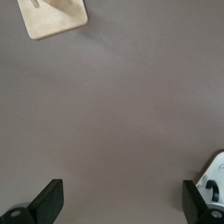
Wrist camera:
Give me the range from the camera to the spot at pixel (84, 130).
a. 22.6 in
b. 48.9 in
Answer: a. 22.6 in
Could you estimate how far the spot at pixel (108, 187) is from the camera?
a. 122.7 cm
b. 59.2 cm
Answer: b. 59.2 cm
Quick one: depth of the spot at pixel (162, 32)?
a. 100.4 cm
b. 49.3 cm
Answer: b. 49.3 cm
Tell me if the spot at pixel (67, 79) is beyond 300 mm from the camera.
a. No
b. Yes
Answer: b. Yes
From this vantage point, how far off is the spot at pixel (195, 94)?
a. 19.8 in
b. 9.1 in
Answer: a. 19.8 in
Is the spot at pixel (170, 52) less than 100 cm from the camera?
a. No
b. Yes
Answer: b. Yes
